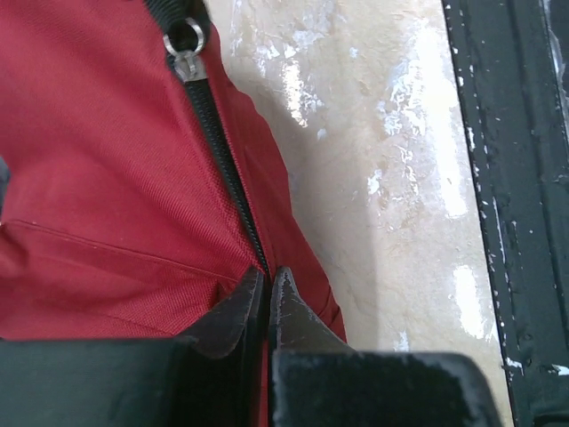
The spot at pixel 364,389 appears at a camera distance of 3 cm.
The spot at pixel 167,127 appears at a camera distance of 16 cm.
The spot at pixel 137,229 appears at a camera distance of 19 cm.
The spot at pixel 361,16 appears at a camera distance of 28 cm.
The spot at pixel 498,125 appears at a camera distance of 25 cm.
